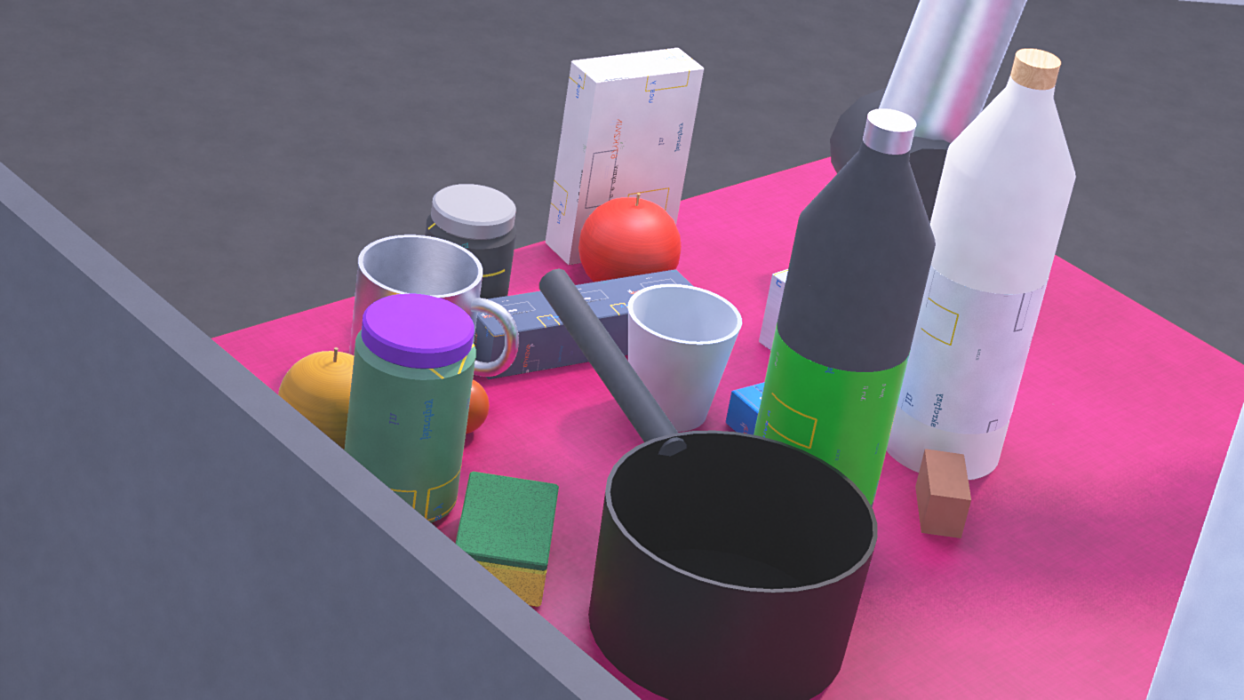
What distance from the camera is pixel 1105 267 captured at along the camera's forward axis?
3.425m

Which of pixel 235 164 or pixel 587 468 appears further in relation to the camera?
pixel 235 164

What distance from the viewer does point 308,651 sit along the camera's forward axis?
106.1 cm

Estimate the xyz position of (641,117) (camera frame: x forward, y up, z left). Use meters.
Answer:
(1.864, 0.180, -0.015)

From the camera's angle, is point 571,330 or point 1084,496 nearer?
point 571,330

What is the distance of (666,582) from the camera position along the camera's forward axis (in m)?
1.422

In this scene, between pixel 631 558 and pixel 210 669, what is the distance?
36.3 cm

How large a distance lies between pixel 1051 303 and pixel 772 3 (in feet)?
7.179

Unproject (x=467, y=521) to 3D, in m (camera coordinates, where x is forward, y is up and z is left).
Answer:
(1.529, -0.109, 0.098)

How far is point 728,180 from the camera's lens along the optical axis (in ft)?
11.446

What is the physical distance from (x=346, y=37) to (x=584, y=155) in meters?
1.936

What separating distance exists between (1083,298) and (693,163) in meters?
1.579

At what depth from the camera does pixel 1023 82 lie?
1591mm

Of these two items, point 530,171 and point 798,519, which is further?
point 530,171

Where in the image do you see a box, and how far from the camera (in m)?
(622,138), 1.864 m

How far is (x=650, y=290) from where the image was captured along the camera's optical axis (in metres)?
1.725

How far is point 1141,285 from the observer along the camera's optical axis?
3.394m

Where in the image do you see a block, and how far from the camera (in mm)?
[943, 493], 1642 mm

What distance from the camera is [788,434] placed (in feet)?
5.108
